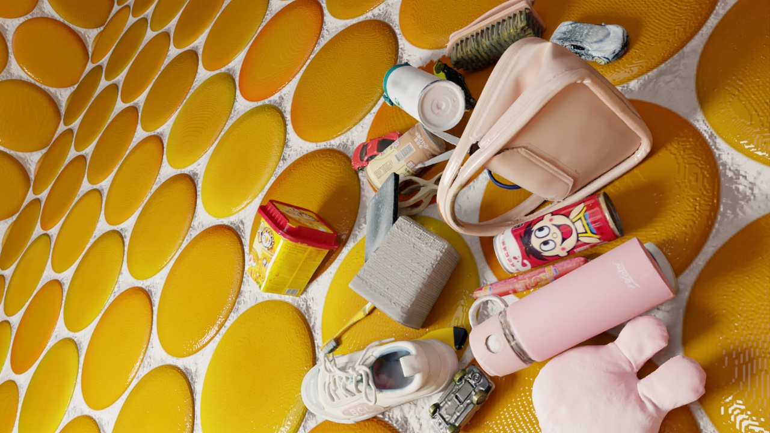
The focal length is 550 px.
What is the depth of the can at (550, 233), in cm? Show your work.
Edges: (497, 258), (617, 211)
Physical size parallel to the image plane: about 14.5 cm
Size in the image = sqrt((617 - 497)^2 + (258 - 211)^2) = 129 px
Depth = focal length * physical size / size in the image = 550 * 14.5 / 129 = 61.8 cm
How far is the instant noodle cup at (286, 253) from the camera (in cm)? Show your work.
Edges: (302, 207), (284, 295)
Physical size parallel to the image plane: about 14.3 cm
Size in the image = sqrt((302 - 284)^2 + (295 - 207)^2) = 90 px
Depth = focal length * physical size / size in the image = 550 * 14.3 / 90 = 87.4 cm
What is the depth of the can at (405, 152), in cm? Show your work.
Edges: (371, 186), (437, 136)
Physical size parallel to the image plane: about 12.3 cm
Size in the image = sqrt((437 - 371)^2 + (186 - 136)^2) = 83 px
Depth = focal length * physical size / size in the image = 550 * 12.3 / 83 = 81.5 cm
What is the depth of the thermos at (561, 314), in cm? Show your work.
Edges: (474, 357), (668, 261)
Physical size parallel to the image plane: about 21.9 cm
Size in the image = sqrt((668 - 474)^2 + (357 - 261)^2) = 216 px
Depth = focal length * physical size / size in the image = 550 * 21.9 / 216 = 55.8 cm
